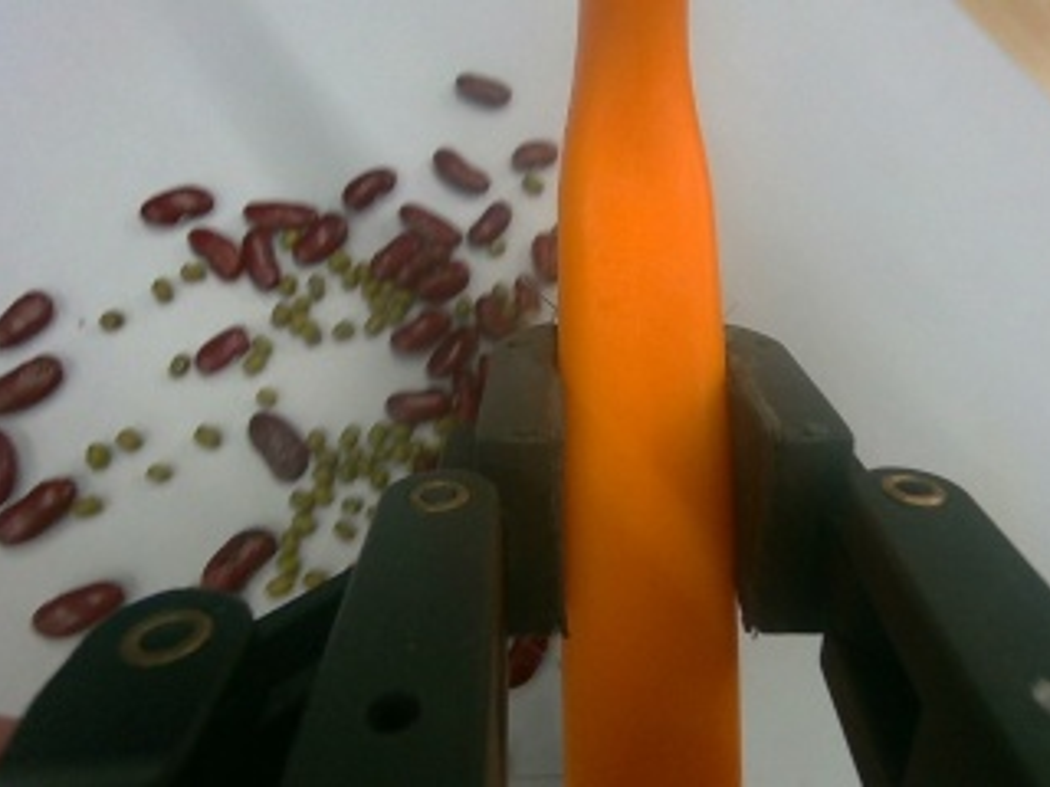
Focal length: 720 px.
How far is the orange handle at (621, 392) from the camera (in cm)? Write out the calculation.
Real span ≈ 1.8 cm
Edge pixels: (565, 394), (723, 390)
Span in the image = √((723 − 565)² + (394 − 390)²) = 158 px
Distance from the camera = focal length × real span / span in the image = 720 × 1.8 / 158 = 8.2 cm
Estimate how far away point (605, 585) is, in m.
0.080
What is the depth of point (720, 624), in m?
0.082
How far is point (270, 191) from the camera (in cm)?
18.0
